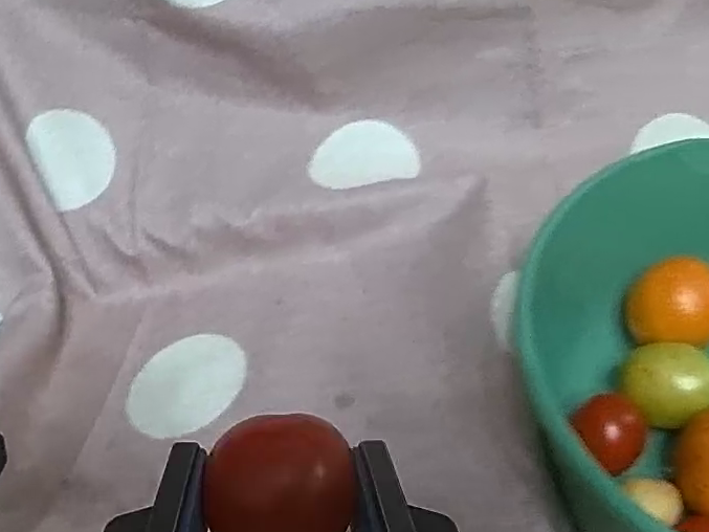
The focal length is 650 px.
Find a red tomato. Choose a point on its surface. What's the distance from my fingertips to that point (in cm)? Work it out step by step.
Where the fingertips would meet: at (284, 470), depth ≈ 12.9 cm
Red tomato: at (279, 490), depth ≈ 10.3 cm
Ahead = object depth - fingertip depth = 10.3 - 12.9 = -2.6 cm
Right of the fingertips ≈ -0.1 cm
Down from the fingertips ≈ -0.4 cm
Straight-line distance = √(ahead² + right² + down²) = √((-2.6)² + (-0.1)² + (-0.4)²) = 2.6 cm
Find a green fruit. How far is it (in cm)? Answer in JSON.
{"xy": [668, 381], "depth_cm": 20.7}
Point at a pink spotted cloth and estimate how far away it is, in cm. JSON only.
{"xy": [215, 103], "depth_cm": 41.5}
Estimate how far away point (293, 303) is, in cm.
35.6
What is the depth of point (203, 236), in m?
0.385
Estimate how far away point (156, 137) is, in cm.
41.1
